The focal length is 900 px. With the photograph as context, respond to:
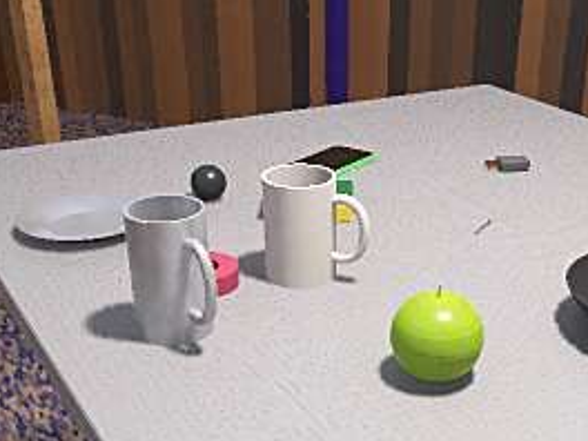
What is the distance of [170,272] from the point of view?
754 mm

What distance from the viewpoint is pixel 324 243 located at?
870 millimetres

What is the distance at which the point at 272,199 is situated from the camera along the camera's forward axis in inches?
33.73

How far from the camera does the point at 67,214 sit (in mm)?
1061

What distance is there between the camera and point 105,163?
1246mm

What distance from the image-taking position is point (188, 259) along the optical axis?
29.78 inches

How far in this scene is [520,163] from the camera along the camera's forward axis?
1196mm

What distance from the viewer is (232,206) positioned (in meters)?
1.093

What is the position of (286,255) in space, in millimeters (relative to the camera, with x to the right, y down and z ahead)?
(-7, 33, 869)

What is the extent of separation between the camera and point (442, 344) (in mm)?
676
